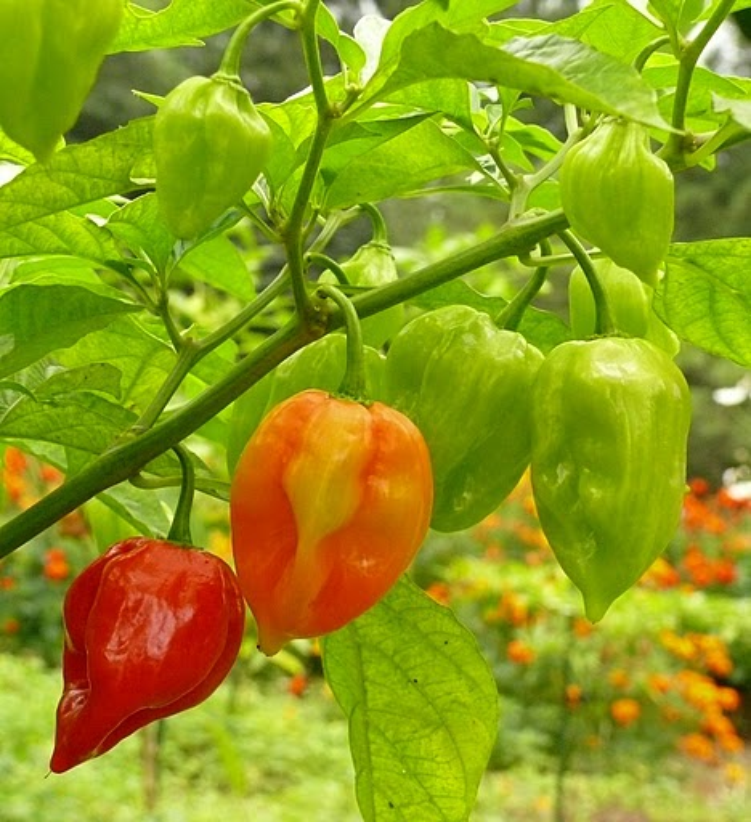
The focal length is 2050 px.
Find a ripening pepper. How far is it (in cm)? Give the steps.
Position in the image: (608, 459)
Edges: (596, 620), (612, 337)
Apparent span = √((612 - 596)² + (620 - 337)²) = 283 px
Physical span ≈ 5.5 cm
Depth = focal length · physical span / apparent span = 2050 · 5.5 / 283 = 39.8 cm
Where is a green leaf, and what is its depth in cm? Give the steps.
Position in the image: (520, 71)
Edges: (385, 52), (655, 93)
Apparent span = √((655 - 385)² + (93 - 52)²) = 273 px
Physical span ≈ 4.5 cm
Depth = focal length · physical span / apparent span = 2050 · 4.5 / 273 = 33.8 cm
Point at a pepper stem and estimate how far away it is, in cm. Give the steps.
Position in the image: (352, 345)
Edges: (336, 288), (360, 402)
Apparent span = √((360 - 336)² + (402 - 288)²) = 116 px
Physical span ≈ 2.3 cm
Depth = focal length · physical span / apparent span = 2050 · 2.3 / 116 = 40.6 cm
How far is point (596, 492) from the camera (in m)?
0.40
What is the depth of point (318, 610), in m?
0.39
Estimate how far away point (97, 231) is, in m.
0.45
